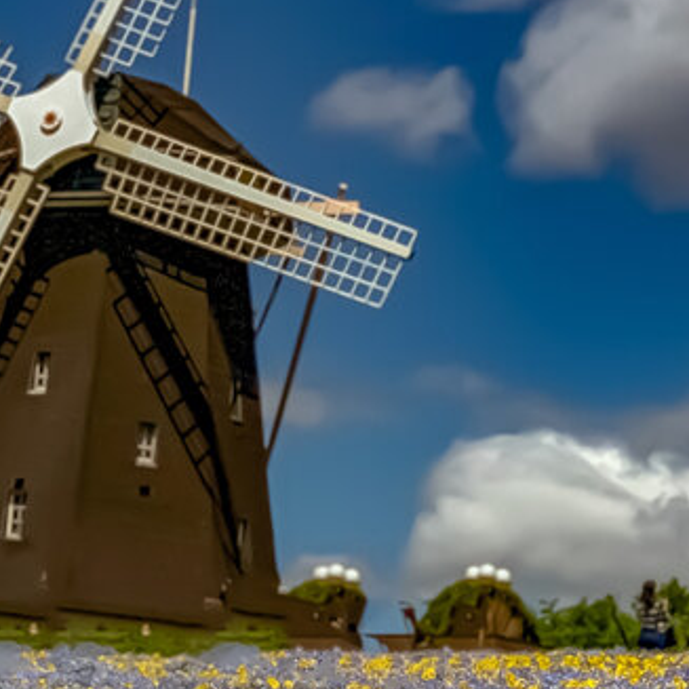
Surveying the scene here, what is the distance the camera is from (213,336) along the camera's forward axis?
100 feet

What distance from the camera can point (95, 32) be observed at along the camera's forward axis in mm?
30030

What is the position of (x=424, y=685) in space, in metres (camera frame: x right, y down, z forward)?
(0.59, 2.55, 11.80)

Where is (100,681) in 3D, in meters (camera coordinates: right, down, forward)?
(-2.40, 3.33, 15.84)

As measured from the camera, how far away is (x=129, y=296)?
97.0 ft

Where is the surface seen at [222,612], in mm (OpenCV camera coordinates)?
(-2243, 4925, 29429)

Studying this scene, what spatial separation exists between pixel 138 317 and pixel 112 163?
279 centimetres

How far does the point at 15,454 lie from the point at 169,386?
2984 millimetres

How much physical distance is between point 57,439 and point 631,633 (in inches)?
568

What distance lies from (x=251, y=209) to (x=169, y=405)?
3.89m

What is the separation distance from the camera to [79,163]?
3007 cm

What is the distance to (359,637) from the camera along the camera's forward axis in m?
32.4

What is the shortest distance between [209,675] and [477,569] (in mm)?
17879

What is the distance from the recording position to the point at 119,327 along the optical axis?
29313 millimetres

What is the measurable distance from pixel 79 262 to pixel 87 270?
26 centimetres

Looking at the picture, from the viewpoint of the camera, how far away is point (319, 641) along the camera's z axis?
102 feet

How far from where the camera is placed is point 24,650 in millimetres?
24128

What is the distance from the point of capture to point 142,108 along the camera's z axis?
3038 centimetres
